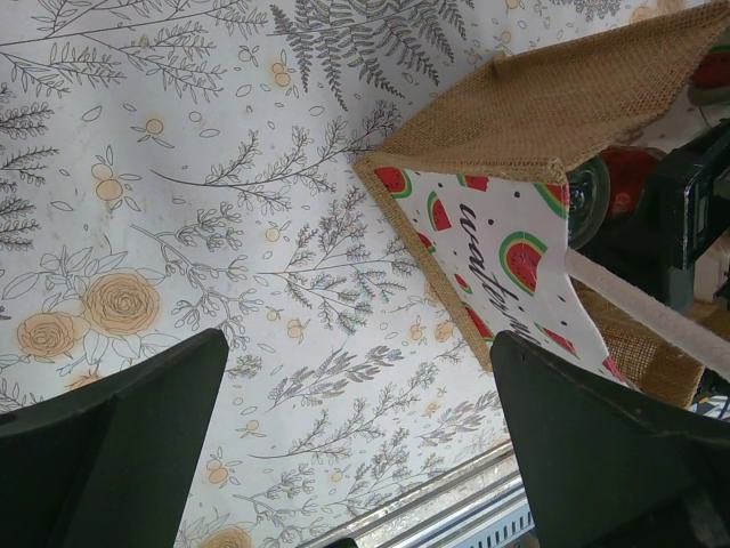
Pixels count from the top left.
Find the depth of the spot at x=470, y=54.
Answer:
Roughly 12.3 in.
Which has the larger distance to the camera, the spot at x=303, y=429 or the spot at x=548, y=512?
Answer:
The spot at x=303, y=429.
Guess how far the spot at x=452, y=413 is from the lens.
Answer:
Roughly 15.4 in.
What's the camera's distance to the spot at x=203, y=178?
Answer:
Roughly 10.2 in.
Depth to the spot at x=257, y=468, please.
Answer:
Roughly 12.7 in.
